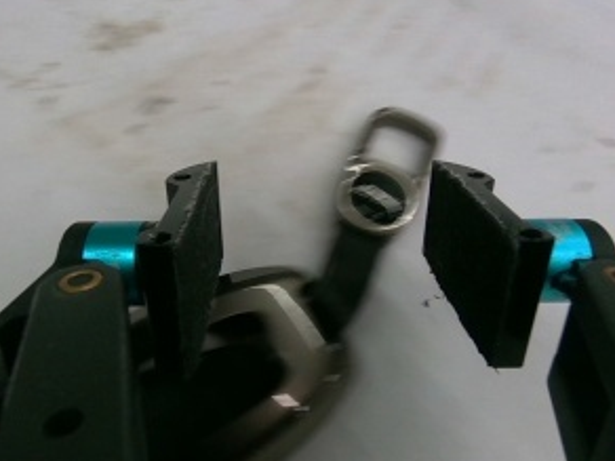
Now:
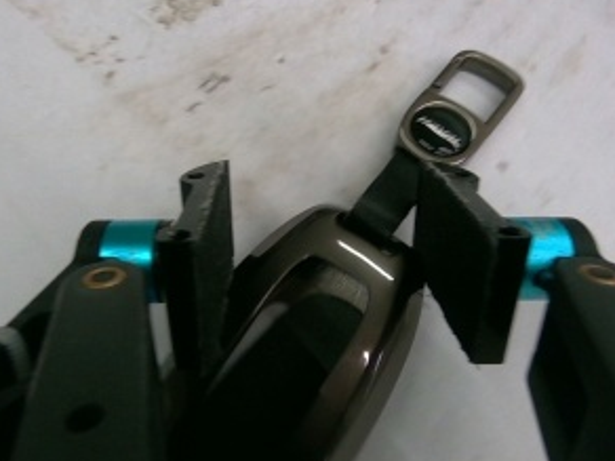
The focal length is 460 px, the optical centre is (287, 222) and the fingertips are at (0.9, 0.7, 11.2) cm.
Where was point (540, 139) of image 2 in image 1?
[467, 147]
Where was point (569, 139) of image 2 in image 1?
[493, 146]
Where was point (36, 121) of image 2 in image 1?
out of view
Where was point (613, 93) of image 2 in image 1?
[527, 103]
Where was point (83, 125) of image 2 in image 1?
[22, 150]
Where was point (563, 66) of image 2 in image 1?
[481, 80]
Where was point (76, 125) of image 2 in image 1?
[15, 150]
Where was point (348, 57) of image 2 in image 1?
[285, 78]
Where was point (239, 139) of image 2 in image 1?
[183, 159]
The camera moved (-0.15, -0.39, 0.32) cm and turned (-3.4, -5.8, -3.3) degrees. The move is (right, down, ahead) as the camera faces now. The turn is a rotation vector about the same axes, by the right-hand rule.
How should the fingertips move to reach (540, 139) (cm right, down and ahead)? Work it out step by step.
In image 1: (467, 147)
Lens distortion: small
Corrected for the turn = (467, 147) rotated by (3.4, 5.8, 3.3) degrees = (531, 127)
Shift in y = 127 − 139 = -12 px
Pixels from centre = 127 − 222 = -95 px
Depth = (focal length × move down − pixels from centre × move ahead) / shift = (460 × (-0.39) − (-95) × 0.32) / (-12) = (-179.4 − (-30.4)) / (-12) = -149 / (-12) = 12.4 cm
Right of the camera = (x − centre x) × depth / focal length = (540 − 287) × 12.4 / 460 = 6.8 cm
Down from the camera = (y − centre y) × depth / focal length = (139 − 222) × 12.4 / 460 = -2.2 cm
Offset = (right, down, depth) − fingertips = (6.8, -2.2, 12.4) − (0.9, 0.7, 11.2) = (5.9, -2.9, 1.2) cm
Would the fingertips close on that exact spot? no
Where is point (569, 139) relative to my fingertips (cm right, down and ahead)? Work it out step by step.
In image 1: (493, 146)
Lens distortion: small
Corrected for the turn = (493, 146) rotated by (3.4, 5.8, 3.3) degrees = (560, 127)
Shift in y = 127 − 139 = -12 px
Pixels from centre = 127 − 222 = -95 px
Depth = (focal length × move down − pixels from centre × move ahead) / shift = (460 × (-0.39) − (-95) × 0.32) / (-12) = (-179.4 − (-30.4)) / (-12) = -149 / (-12) = 12.4 cm
Right of the camera = (x − centre x) × depth / focal length = (569 − 287) × 12.4 / 460 = 7.6 cm
Down from the camera = (y − centre y) × depth / focal length = (139 − 222) × 12.4 / 460 = -2.2 cm
Offset = (right, down, depth) − fingertips = (7.6, -2.2, 12.4) − (0.9, 0.7, 11.2) = (6.7, -2.9, 1.2) cm
Would the fingertips close on that exact spot? no
